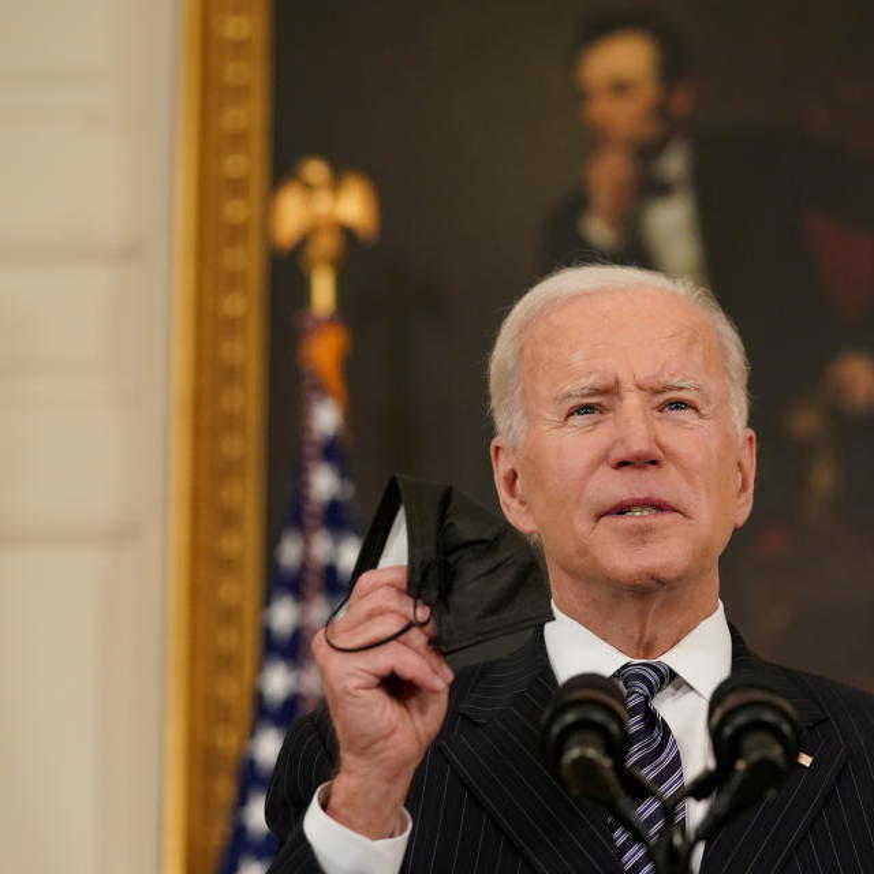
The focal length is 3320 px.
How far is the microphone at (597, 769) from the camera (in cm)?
338.7
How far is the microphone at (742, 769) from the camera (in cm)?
342.0
